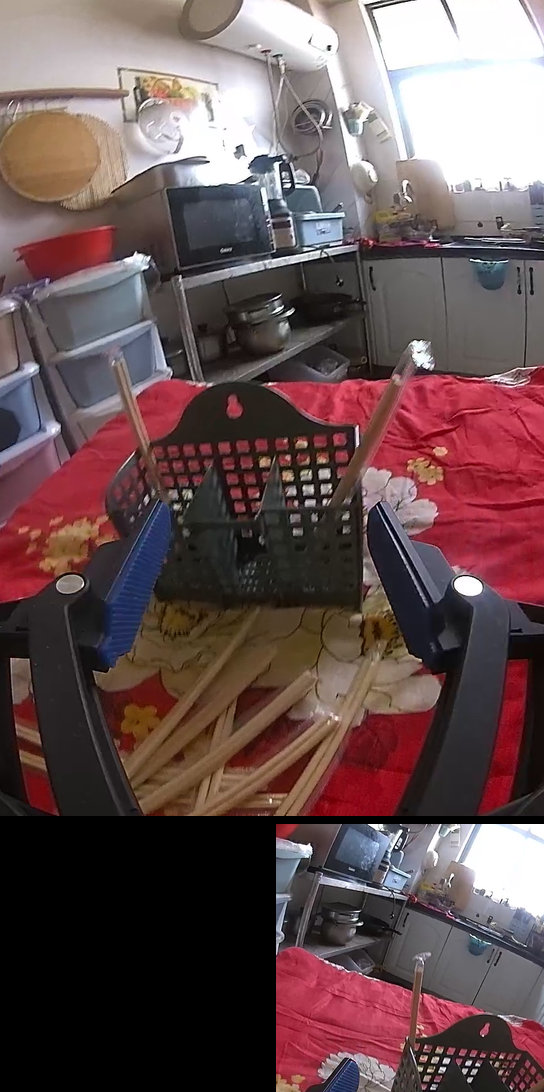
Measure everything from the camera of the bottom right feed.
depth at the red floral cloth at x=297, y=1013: 37.9 cm.
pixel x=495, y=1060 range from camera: 26.5 cm.
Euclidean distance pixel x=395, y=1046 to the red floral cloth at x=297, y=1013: 18.2 cm.
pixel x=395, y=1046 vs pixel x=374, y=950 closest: Pixel x=395, y=1046.
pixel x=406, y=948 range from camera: 205.1 cm.
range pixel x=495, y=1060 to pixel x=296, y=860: 83.4 cm.
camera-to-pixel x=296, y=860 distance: 72.9 cm.
